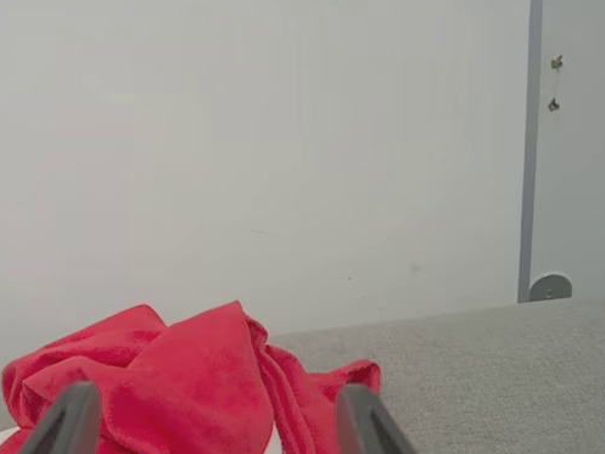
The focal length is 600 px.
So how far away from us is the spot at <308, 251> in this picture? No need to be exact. About 62 cm.
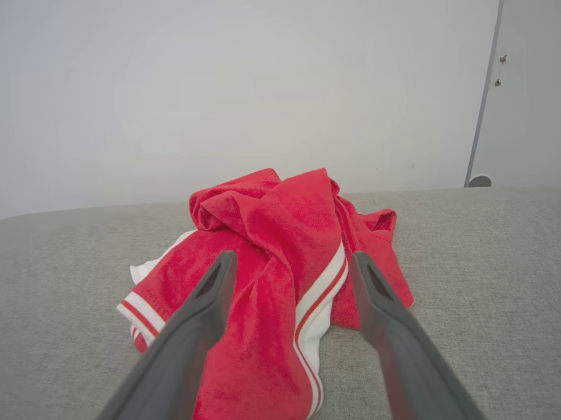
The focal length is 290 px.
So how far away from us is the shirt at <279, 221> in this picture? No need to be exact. About 18 cm.
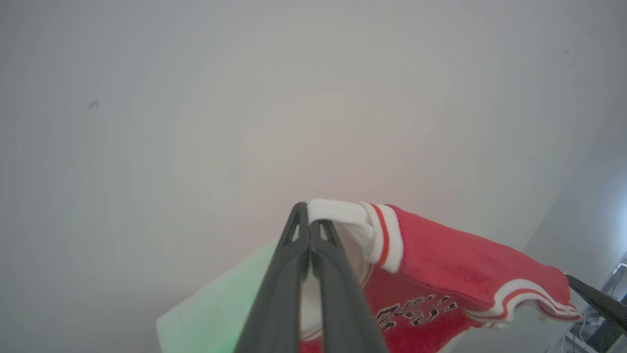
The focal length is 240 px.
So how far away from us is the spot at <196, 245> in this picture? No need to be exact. About 29 cm.
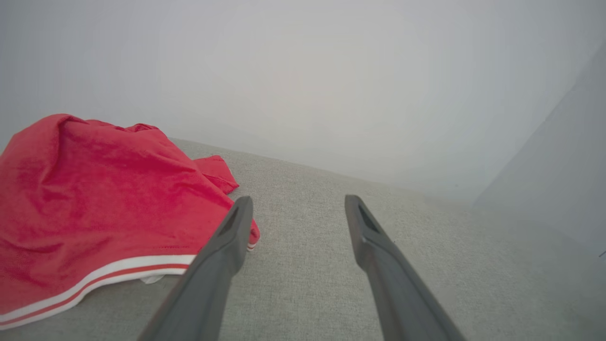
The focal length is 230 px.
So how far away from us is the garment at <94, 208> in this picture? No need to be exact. About 19 cm.
